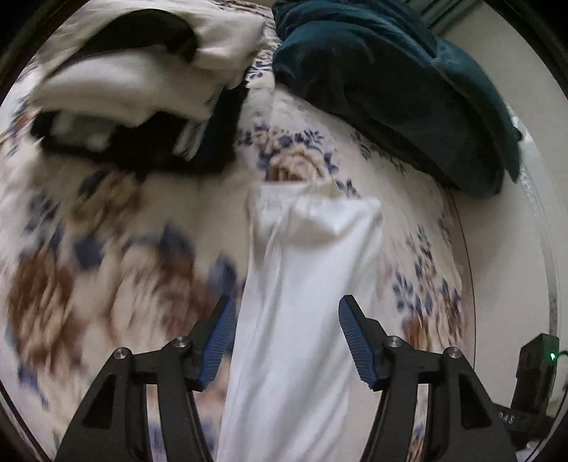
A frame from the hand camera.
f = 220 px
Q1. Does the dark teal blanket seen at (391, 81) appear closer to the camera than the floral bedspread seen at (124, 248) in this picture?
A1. No

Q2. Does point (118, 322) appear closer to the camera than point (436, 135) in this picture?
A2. Yes

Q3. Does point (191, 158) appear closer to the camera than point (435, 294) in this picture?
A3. Yes

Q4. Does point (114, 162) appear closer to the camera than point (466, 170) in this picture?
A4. Yes

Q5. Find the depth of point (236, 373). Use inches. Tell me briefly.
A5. 7.7 inches or so.

